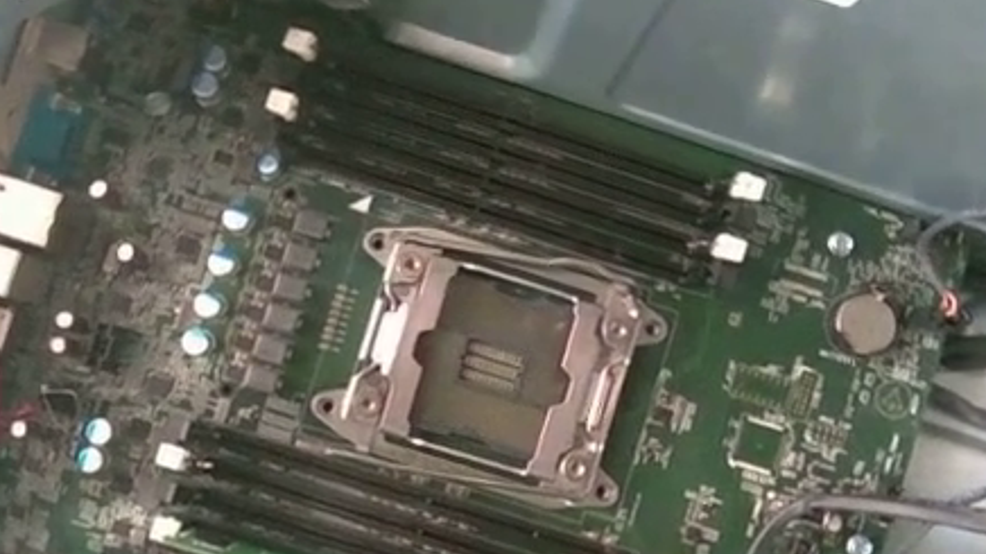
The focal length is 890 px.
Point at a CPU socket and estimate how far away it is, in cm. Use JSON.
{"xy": [498, 349], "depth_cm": 29.0}
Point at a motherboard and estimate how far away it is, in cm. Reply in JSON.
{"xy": [424, 367], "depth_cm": 28.8}
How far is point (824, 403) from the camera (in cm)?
29.6
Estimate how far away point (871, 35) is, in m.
0.203
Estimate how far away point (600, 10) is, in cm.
23.2
